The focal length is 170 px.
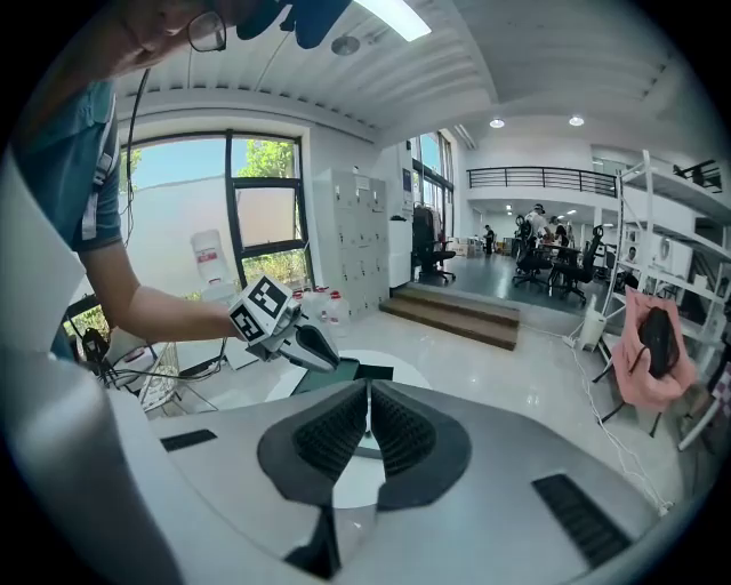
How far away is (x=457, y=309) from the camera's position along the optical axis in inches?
136.23

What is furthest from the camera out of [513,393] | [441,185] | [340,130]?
[441,185]

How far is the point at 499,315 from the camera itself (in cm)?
284.6

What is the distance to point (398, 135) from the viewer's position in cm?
360.9

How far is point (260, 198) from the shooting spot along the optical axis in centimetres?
306.4

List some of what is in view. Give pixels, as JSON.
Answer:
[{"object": "table", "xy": [402, 370]}]

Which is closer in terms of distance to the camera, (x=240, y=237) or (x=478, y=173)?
(x=240, y=237)

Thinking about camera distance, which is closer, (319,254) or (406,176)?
(319,254)

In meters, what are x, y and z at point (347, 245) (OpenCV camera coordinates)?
(-0.371, -0.909, 3.393)

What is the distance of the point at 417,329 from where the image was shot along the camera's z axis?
333.7cm

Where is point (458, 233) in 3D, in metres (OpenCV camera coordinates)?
(5.805, -3.547, 9.766)

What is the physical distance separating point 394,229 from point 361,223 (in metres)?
1.04

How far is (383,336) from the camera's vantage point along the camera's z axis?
3226mm

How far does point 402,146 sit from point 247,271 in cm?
610.9

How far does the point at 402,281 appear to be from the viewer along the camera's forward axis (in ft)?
15.58

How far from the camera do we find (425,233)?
5.25m

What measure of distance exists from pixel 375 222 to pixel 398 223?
0.73 meters

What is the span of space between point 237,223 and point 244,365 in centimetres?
269.8
